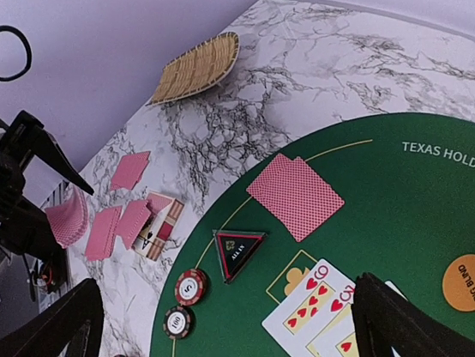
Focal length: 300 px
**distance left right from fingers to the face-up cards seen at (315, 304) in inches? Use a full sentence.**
Seen from the wrist camera, the face-up cards seen at (315, 304) are offset from the fingertips by 3.2 inches right.

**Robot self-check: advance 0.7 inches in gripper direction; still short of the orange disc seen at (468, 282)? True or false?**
True

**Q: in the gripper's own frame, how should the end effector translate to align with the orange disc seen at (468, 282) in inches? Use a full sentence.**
In the plane normal to the approach direction, the tool must move to align with the orange disc seen at (468, 282) by 7.8 inches right and 3.3 inches down.

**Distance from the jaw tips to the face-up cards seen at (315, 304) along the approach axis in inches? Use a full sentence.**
Along the gripper's pointing direction, the face-up cards seen at (315, 304) lie ahead of the fingertips by 3.5 inches.

